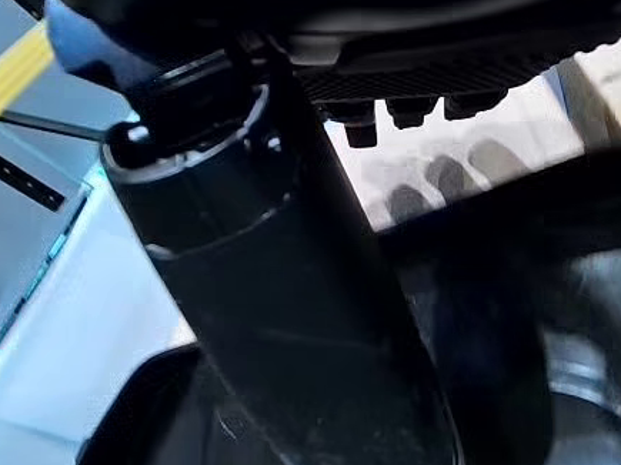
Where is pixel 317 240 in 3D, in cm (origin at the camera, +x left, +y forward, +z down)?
(-0.1, 6.5, 0.1)

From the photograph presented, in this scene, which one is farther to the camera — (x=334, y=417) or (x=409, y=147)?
(x=409, y=147)

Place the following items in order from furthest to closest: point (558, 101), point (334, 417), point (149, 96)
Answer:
point (558, 101) > point (334, 417) > point (149, 96)

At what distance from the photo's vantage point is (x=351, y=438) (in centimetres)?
8.3

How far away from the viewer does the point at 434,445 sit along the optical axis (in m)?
0.088

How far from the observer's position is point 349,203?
0.227 feet

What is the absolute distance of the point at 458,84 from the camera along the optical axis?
8.0cm

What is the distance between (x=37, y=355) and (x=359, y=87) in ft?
0.942

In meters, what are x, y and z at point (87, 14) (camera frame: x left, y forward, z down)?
(0.027, 0.055, -0.027)

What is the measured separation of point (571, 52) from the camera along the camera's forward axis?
0.063 metres

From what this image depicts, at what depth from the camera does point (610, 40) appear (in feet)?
0.195

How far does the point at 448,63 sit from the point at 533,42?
1.4 cm

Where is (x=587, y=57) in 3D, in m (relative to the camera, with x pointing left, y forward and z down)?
(-0.151, 0.213, -0.095)

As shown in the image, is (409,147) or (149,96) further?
(409,147)

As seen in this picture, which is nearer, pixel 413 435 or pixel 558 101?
pixel 413 435

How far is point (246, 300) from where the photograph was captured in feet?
0.219

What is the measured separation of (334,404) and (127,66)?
2.49 inches

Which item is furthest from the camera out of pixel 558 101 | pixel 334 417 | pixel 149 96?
pixel 558 101

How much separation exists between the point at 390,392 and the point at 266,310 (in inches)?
1.19

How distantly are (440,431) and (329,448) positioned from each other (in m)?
0.024

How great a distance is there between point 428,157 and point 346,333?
0.596ft

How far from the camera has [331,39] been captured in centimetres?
5.8

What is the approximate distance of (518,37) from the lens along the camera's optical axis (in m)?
0.057
